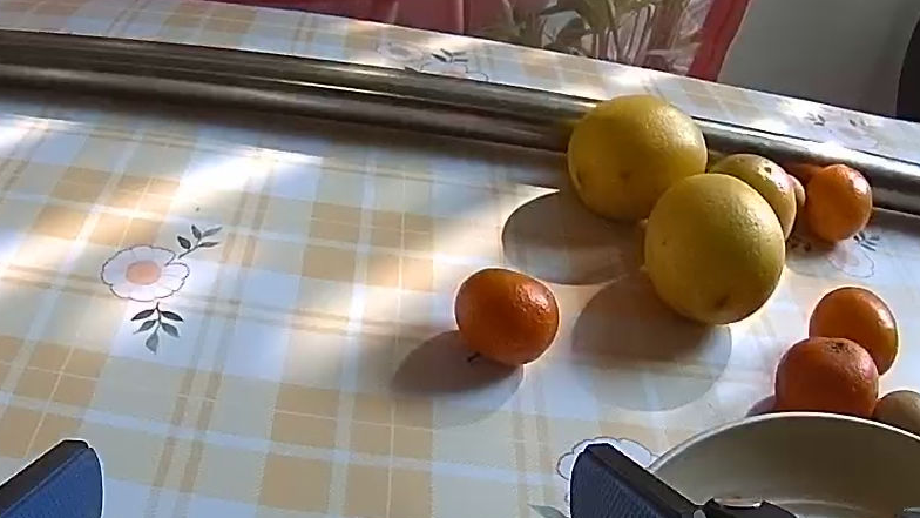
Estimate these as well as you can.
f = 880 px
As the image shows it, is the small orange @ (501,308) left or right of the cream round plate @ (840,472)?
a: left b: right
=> a
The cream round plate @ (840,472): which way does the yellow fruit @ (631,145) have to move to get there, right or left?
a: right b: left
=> a
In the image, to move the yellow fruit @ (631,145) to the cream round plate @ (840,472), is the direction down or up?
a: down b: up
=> a
